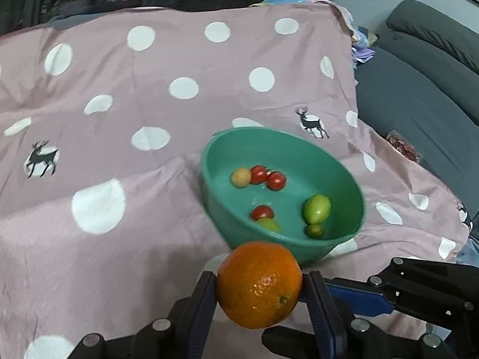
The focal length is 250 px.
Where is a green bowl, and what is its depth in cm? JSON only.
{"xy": [310, 170], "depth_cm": 37.6}
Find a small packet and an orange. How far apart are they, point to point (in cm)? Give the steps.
Small packet: at (393, 138), depth ≈ 63.1 cm
Orange: at (259, 280), depth ≈ 10.3 cm
Offset in the image plane ≈ 45.9 cm
Depth offset = 63.1 - 10.3 = 52.8 cm
Straight-line distance = √(offset in the image plane² + depth offset²) = √(45.9² + 52.8²) = 70.0 cm
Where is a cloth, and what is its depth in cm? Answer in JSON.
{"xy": [107, 108], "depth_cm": 39.0}
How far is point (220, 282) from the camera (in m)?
0.109
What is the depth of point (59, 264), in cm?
19.2
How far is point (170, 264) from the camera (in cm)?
24.1
